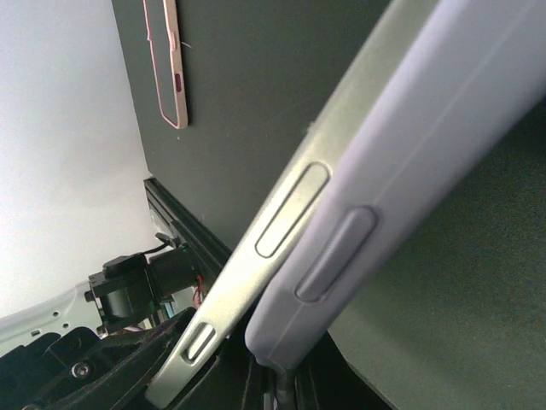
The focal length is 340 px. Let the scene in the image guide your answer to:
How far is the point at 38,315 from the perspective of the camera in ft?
1.264

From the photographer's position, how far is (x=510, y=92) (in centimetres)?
4.0

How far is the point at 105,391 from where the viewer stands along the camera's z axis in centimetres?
9.6

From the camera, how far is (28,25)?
0.524 metres

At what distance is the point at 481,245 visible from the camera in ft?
0.434

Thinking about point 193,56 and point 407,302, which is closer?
point 407,302

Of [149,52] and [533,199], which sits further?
[149,52]

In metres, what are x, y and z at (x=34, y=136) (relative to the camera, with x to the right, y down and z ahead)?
(-0.421, -0.125, 0.592)

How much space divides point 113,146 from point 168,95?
1.155 ft

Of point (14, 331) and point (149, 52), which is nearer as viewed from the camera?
point (14, 331)

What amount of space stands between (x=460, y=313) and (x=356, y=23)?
14.1 centimetres

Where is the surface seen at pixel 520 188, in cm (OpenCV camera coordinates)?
(8.7, -0.6, 11.5)

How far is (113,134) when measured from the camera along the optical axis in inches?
26.00

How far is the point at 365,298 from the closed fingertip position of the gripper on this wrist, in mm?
123

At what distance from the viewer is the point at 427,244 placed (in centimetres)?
15.4

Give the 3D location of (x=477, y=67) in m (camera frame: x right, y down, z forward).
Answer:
(0.025, -0.017, 0.039)

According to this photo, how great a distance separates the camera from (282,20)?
0.197m

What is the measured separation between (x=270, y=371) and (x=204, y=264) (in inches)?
15.55

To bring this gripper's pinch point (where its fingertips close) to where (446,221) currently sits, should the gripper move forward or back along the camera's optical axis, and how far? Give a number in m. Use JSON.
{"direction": "forward", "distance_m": 0.047}

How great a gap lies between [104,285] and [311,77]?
0.366 metres

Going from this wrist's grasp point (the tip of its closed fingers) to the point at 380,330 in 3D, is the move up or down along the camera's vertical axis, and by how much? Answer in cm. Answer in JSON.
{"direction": "down", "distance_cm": 4.2}

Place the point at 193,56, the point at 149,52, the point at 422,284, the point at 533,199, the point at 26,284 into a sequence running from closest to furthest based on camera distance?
the point at 533,199
the point at 422,284
the point at 193,56
the point at 149,52
the point at 26,284

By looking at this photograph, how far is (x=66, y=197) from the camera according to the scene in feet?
2.183

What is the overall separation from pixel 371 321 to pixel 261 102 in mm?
166

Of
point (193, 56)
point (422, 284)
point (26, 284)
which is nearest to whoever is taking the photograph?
point (422, 284)

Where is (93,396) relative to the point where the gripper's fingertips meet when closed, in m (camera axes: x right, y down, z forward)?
(-0.054, 0.022, 0.001)

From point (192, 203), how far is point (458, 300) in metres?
0.377
